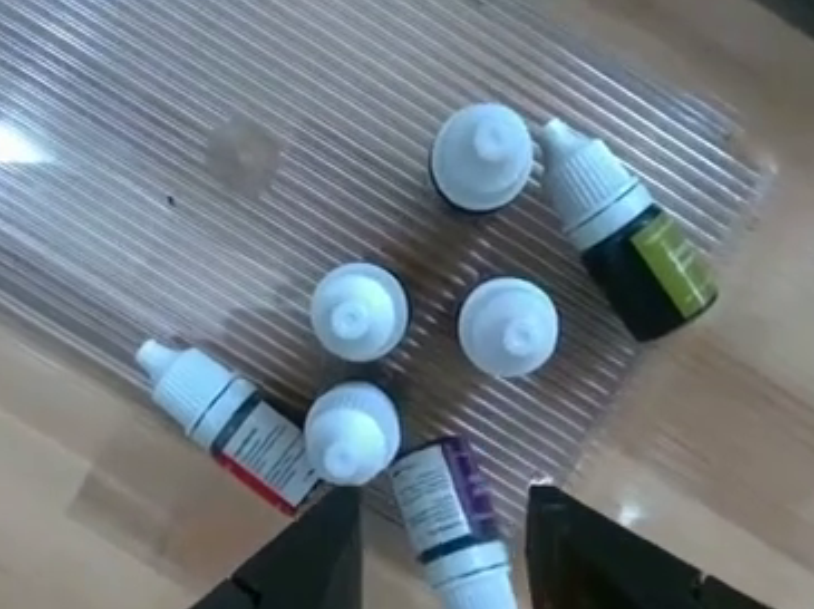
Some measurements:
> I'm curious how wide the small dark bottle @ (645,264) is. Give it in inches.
About 0.7 in, judging by the image.
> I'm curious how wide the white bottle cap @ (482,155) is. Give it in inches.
About 0.7 in, judging by the image.
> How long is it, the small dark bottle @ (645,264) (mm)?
Estimated 48 mm.
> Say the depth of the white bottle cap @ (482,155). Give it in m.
Approximately 0.123 m.
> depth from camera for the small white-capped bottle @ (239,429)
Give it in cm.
It's about 15.0 cm away.
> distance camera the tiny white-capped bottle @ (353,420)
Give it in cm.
About 13.7 cm.
